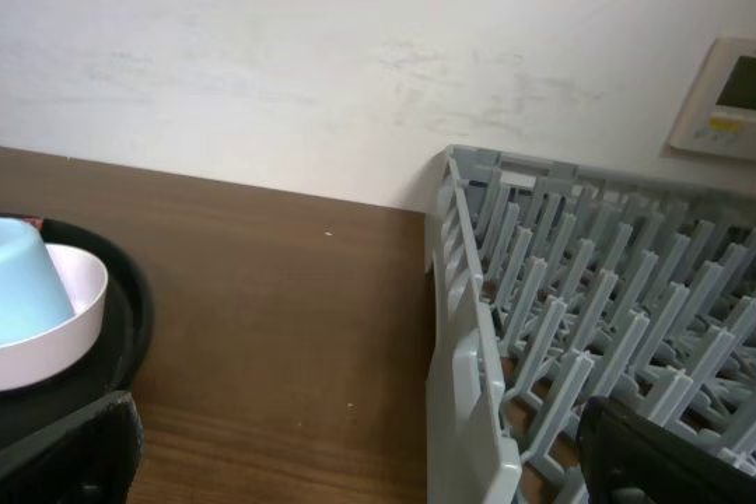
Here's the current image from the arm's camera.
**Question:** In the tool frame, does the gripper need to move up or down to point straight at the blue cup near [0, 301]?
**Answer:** Down

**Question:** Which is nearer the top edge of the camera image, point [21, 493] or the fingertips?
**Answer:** The fingertips

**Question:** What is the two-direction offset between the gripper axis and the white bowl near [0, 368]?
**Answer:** Left by 207 mm and down by 101 mm

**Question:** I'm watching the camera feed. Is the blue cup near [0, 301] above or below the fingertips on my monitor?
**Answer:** Above

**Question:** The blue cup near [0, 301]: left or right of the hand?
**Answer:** Left

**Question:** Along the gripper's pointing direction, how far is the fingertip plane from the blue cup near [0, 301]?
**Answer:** 151 mm

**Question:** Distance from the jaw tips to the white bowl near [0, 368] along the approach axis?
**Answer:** 137 mm

